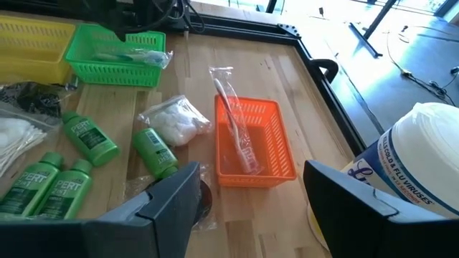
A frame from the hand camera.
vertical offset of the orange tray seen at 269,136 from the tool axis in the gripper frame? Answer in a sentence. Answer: The up/down offset of the orange tray seen at 269,136 from the tool axis, in the end effector's frame, is 4.0 inches down.
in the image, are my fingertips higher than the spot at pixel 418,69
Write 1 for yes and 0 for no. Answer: 0.
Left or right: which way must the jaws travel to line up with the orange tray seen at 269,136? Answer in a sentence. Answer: With the gripper as reference, the orange tray seen at 269,136 sits to the right.
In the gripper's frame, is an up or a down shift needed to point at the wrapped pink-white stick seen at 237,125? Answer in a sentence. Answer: To aim directly at the wrapped pink-white stick seen at 237,125, the end effector must shift, in its own frame, down.
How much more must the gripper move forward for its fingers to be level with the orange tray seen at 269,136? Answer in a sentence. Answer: For the fingertips to be even with the orange tray seen at 269,136, the arm must advance 11.1 inches.
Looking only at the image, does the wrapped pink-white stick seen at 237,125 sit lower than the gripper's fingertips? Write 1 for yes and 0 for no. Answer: 0.
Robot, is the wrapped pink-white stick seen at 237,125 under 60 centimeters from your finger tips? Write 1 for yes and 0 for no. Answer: 1
